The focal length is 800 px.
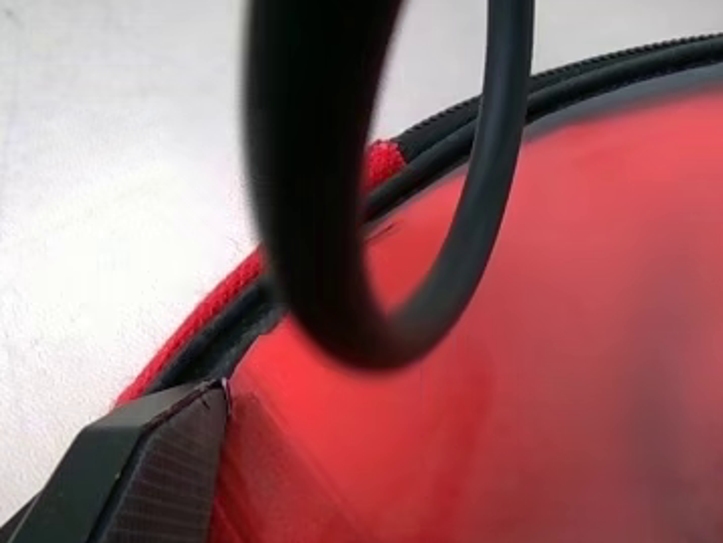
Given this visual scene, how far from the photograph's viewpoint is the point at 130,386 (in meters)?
0.103

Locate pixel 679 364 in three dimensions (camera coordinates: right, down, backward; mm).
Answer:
(42, 12, -101)

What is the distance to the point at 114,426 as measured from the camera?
3.07 inches

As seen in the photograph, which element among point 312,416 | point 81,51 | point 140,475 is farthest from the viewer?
point 81,51

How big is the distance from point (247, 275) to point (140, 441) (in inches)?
1.38

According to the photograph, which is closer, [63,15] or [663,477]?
[663,477]

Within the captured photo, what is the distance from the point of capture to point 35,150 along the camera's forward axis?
0.468 ft

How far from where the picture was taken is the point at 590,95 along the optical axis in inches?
5.01

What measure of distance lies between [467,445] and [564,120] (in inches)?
2.15

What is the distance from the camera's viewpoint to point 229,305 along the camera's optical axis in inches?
4.12

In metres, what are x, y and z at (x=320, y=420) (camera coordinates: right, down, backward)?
(-0.005, 0.019, -0.099)

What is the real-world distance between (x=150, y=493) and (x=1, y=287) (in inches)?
2.50

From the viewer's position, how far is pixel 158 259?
127 millimetres

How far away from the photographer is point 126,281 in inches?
4.90

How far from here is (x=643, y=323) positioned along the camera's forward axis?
0.103 m

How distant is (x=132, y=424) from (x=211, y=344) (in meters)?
0.026

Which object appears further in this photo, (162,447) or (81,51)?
(81,51)

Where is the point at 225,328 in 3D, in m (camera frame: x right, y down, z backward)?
(-0.018, 0.007, -0.104)

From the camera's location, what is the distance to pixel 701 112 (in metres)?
0.126

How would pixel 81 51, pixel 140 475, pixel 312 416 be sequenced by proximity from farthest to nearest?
pixel 81 51 → pixel 312 416 → pixel 140 475

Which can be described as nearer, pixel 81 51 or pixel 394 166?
pixel 394 166
